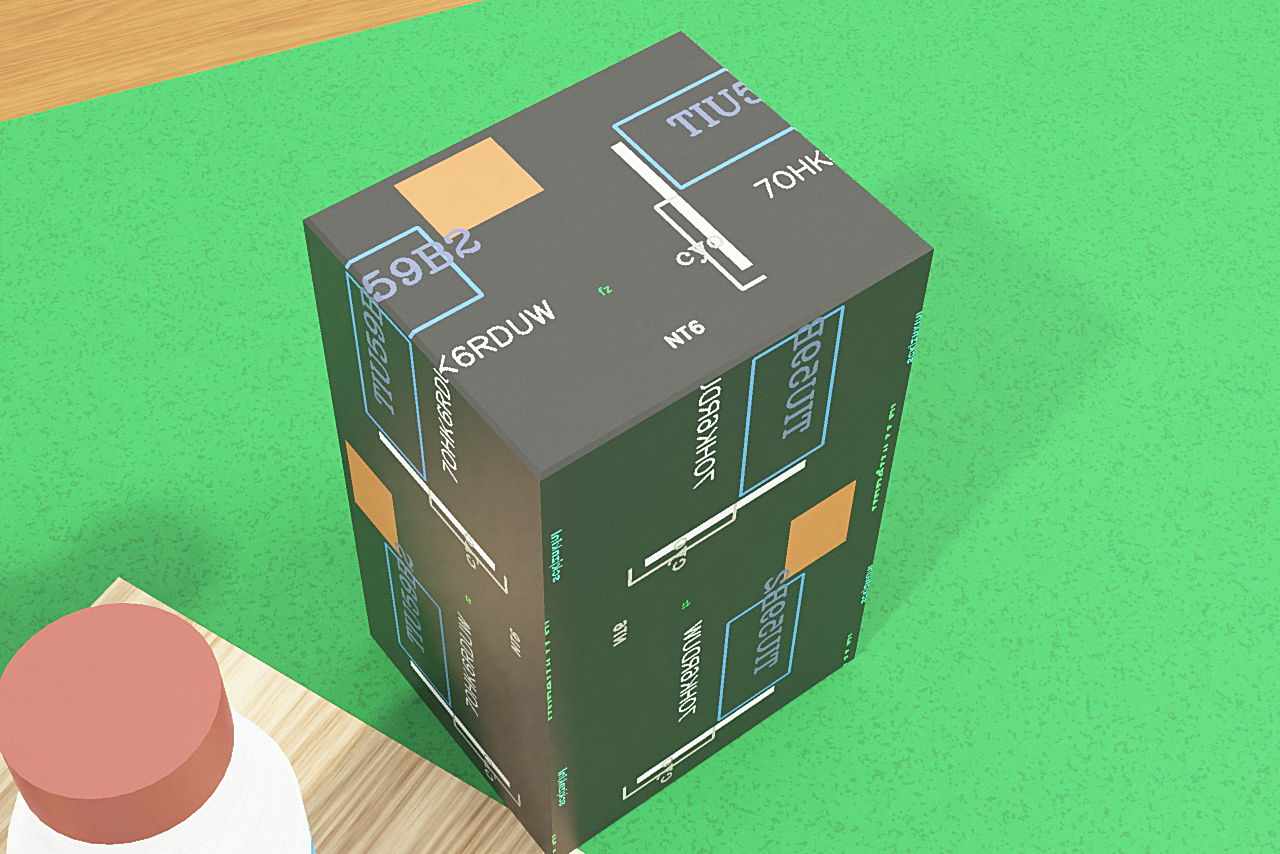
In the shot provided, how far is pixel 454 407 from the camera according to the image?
30.2 centimetres

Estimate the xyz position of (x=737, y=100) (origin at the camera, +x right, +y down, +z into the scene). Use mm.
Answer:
(16, -55, 336)

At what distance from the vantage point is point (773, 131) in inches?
13.05

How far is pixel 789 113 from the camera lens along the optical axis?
0.517 metres

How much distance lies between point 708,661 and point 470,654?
0.044 m

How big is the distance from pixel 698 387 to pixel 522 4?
0.883ft

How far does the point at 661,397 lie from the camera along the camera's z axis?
0.296m

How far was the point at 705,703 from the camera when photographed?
379 millimetres

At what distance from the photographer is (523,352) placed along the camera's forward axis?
30.1 centimetres

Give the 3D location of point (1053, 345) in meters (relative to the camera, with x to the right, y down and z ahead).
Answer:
(0.097, -0.019, 0.469)

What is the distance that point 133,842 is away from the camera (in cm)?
26.9

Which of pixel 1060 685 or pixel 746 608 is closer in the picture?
pixel 746 608

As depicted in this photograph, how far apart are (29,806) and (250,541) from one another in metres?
0.165

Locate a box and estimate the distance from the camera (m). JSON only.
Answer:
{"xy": [616, 425], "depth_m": 0.292}

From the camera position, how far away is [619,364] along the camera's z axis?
0.300 m

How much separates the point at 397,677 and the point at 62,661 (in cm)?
14.5

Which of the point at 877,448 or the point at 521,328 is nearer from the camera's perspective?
the point at 521,328
